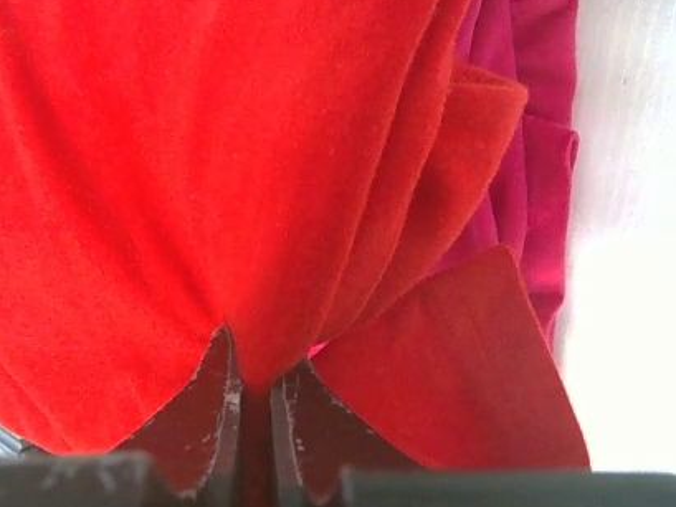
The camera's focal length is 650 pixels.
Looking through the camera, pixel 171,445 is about 7.9 centimeters away.
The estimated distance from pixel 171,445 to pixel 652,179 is 18.8 centimeters.
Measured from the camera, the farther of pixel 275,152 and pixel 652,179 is pixel 652,179.
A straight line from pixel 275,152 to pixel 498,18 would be 10.5 centimeters long.
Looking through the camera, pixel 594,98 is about 21.3 centimeters away.
